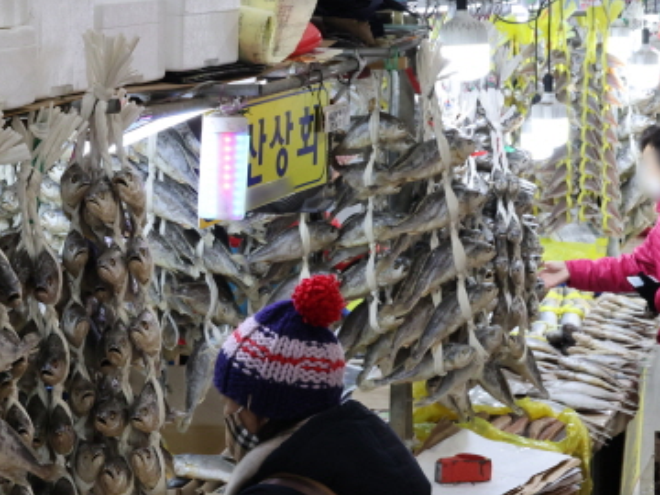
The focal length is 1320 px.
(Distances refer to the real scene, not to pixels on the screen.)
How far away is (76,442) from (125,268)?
347mm

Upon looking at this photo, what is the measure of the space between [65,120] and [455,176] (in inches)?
93.7

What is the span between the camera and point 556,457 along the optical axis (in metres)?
4.84

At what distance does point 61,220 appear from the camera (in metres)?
4.42

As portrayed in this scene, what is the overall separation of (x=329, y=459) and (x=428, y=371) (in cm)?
190

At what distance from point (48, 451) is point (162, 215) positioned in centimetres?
163

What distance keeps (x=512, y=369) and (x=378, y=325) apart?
869 mm

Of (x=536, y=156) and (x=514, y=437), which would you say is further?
(x=536, y=156)

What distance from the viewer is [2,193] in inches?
160

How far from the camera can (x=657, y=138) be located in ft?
18.4

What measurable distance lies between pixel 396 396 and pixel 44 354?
7.98 ft

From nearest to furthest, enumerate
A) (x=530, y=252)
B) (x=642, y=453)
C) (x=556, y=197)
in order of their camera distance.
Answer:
(x=530, y=252), (x=642, y=453), (x=556, y=197)

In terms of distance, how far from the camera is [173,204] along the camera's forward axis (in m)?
3.99

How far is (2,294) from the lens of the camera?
7.11ft

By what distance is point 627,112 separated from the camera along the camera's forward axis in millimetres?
9062

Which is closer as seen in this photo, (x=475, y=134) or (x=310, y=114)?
(x=310, y=114)

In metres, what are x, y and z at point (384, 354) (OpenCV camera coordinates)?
(0.18, 0.36, 4.41)

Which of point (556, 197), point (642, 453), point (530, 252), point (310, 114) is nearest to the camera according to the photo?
point (310, 114)

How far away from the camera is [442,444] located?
4.88m

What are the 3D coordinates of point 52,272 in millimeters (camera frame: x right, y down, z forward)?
(-485, 44, 2347)

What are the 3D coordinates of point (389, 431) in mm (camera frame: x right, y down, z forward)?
(120, 372, 2668)

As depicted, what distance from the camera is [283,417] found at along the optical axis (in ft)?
8.54

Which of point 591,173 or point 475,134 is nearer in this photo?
point 475,134
